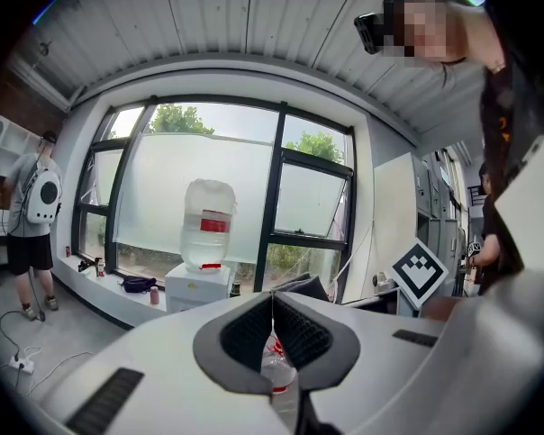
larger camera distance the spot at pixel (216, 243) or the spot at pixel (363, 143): the spot at pixel (363, 143)
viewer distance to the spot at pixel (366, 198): 1.24 m
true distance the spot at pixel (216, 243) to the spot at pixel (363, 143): 1.79 m
